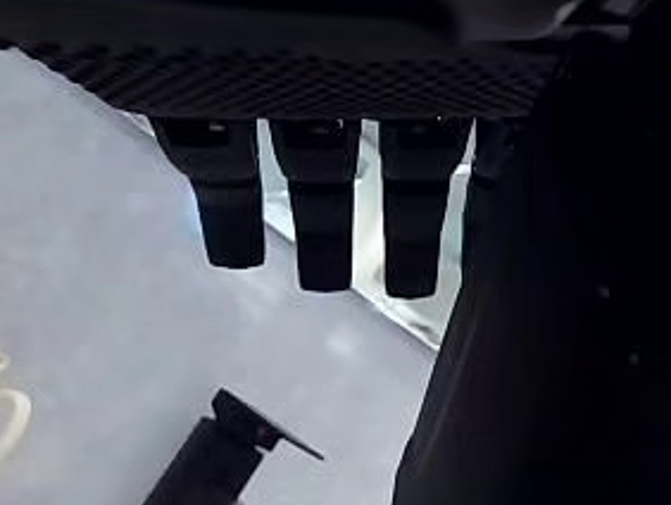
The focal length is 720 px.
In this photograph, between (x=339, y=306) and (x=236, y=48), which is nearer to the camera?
(x=236, y=48)

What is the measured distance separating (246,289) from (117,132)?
138mm

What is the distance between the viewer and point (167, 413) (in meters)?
0.556

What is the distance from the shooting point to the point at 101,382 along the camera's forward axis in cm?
54.2

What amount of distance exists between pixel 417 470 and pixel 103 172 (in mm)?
512

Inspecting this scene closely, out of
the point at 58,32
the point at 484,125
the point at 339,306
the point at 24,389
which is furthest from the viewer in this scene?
the point at 339,306

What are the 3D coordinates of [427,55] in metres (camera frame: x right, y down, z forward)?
(0.008, -0.016, 0.061)

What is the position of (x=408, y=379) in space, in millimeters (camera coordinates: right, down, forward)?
(61, 110, 616)

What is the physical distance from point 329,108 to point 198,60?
0.018 m

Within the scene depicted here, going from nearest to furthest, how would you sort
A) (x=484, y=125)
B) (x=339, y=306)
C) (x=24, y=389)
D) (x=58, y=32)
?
(x=58, y=32)
(x=484, y=125)
(x=24, y=389)
(x=339, y=306)

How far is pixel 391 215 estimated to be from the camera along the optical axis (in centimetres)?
16.8

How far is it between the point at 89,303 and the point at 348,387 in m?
0.204

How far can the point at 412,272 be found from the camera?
0.183 meters

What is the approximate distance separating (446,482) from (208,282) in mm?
518

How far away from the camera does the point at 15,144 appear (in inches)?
20.54

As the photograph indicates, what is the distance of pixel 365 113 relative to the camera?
9.2 cm

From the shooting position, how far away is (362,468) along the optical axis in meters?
0.608

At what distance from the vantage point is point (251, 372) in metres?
0.575

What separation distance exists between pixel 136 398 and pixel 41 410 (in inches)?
2.40

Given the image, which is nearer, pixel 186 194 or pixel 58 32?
pixel 58 32

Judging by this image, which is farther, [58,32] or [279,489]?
[279,489]

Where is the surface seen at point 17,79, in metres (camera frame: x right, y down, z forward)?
(-0.201, -0.107, 0.521)

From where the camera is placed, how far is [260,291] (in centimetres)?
57.4
